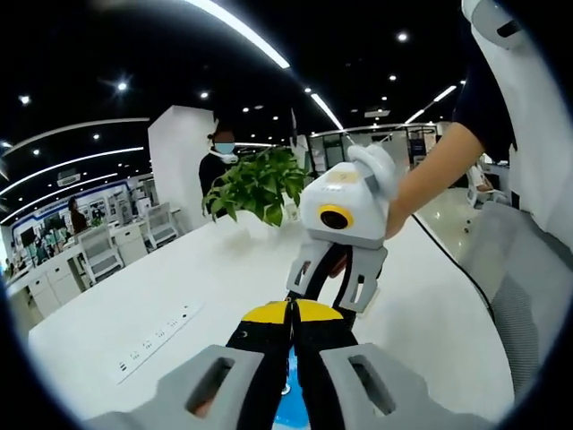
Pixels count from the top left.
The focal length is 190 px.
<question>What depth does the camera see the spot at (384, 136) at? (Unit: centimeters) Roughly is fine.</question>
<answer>around 486 cm</answer>
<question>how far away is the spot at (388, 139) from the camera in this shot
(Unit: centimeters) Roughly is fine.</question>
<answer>around 486 cm</answer>
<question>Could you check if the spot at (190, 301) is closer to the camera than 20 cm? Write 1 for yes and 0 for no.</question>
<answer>0</answer>
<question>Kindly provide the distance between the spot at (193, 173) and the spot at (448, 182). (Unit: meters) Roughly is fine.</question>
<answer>around 3.37 m</answer>
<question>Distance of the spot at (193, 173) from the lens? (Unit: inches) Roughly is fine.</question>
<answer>around 114 in</answer>
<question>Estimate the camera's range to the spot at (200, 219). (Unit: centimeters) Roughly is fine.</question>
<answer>around 294 cm</answer>
